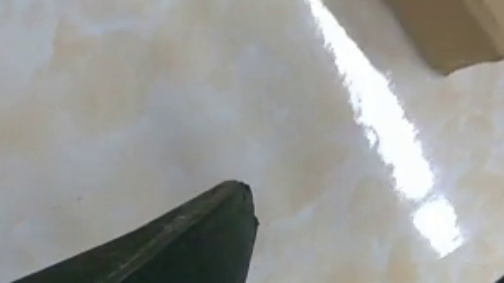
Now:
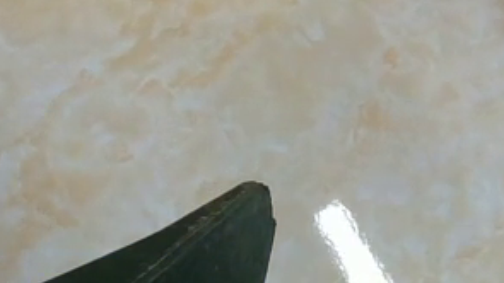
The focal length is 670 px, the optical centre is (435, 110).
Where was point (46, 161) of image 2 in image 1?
out of view
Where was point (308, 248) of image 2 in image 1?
[289, 58]
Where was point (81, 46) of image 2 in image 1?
out of view
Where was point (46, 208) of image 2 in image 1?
out of view
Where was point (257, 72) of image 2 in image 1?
out of view
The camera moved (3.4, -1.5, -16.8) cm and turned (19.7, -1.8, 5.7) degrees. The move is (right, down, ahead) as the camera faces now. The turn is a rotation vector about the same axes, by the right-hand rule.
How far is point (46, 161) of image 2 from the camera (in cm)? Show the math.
Same point in image 1: out of view, so can't triangulate
Depth: about 35.3 cm
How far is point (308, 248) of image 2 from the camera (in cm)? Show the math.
Same point in image 1: (289, 58)
Lens distortion: small
Without the rotation = (289, 58) rotated by (-19.7, 1.8, -5.7) degrees = (313, 307)
Disparity in y = 307 - 248 = 59 px
Pixels from centre = 307 - 110 = 197 px
Depth = (focal length * move down - pixels from centre * move ahead) / disparity = (670 * (-1.5) - 197 * (-16.8)) / 59 = (-1005 - (-3309.6)) / 59 = 2304.6 / 59 = 39.1 cm
